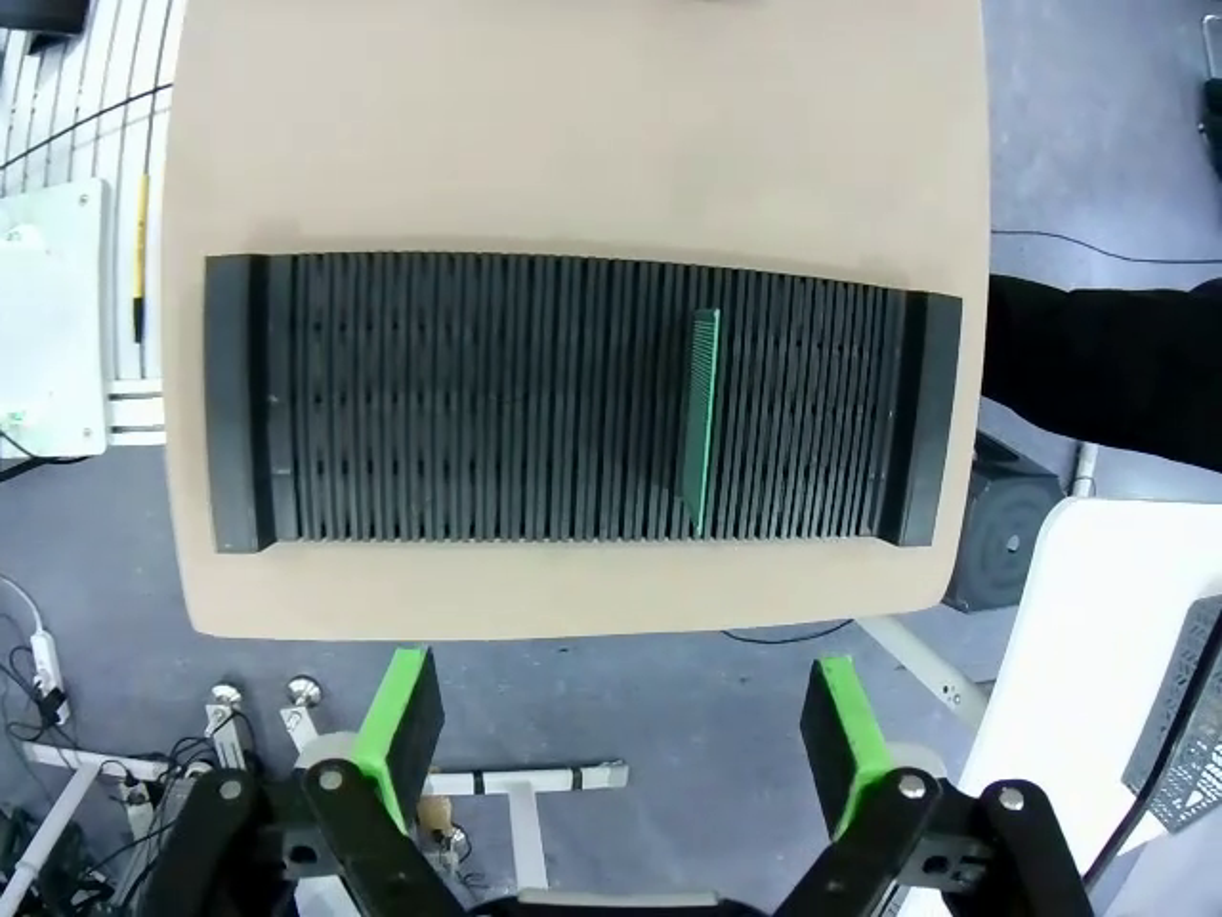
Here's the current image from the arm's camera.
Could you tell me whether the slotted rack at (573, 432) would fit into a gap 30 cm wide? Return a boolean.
True
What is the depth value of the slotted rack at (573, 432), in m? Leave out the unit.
0.420
